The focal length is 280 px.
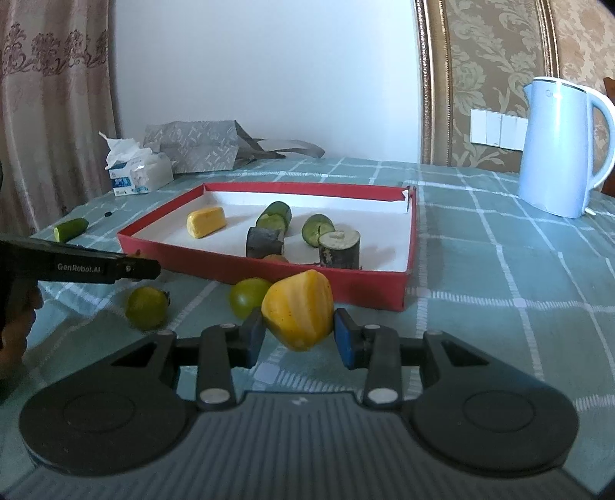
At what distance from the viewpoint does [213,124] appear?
59.1 cm

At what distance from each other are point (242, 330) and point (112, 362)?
0.155 ft

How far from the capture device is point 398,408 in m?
0.053

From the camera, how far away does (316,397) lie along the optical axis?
56 millimetres

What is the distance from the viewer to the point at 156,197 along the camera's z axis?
0.524 metres

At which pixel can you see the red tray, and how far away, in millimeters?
(371, 286), 195 millimeters

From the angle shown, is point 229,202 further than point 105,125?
No

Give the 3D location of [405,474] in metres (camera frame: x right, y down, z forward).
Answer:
(0.018, 0.038, 0.034)

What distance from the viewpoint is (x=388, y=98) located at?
701mm

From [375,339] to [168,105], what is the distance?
1.152m

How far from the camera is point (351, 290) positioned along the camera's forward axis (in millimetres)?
203

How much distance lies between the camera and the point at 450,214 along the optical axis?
0.348 meters

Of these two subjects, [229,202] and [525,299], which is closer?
[525,299]

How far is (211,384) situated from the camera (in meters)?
0.061

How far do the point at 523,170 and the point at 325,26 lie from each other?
0.651 m

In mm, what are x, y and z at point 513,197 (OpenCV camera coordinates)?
(381, -82, 398)

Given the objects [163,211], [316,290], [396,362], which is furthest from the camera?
[163,211]

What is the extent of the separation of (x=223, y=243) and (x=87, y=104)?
1.127 meters
